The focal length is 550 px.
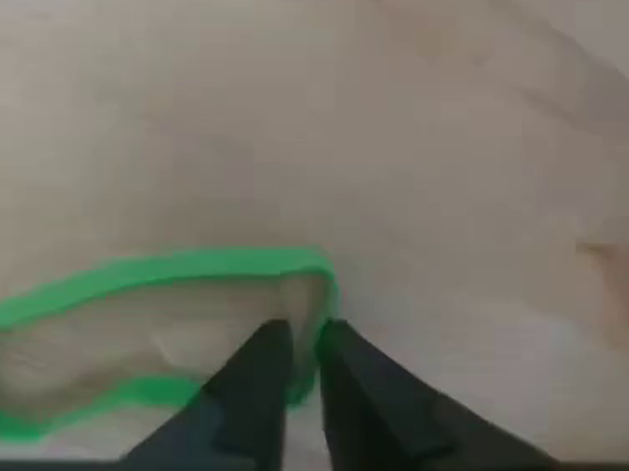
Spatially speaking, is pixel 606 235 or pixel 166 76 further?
pixel 606 235

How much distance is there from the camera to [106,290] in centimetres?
8.5

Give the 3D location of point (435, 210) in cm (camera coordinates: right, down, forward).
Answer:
(2.0, -0.4, 9.6)

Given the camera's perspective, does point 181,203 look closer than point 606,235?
Yes

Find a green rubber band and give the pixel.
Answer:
(136, 326)

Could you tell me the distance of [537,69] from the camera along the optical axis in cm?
9.5

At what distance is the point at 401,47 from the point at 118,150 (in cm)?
4.6

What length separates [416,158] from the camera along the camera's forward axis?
0.304 feet

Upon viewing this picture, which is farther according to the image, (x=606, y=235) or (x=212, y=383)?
(x=606, y=235)

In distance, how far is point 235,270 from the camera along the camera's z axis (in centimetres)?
8.9

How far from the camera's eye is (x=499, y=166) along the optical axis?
97 millimetres

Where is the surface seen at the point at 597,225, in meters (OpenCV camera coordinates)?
(0.050, -0.002, 0.104)

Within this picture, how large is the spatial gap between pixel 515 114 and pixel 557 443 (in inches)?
2.61

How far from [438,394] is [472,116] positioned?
1.81 inches

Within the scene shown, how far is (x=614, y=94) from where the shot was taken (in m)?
0.099

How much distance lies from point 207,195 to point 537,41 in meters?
0.059

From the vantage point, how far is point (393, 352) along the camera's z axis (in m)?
0.100

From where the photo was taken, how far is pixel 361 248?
9.4 cm
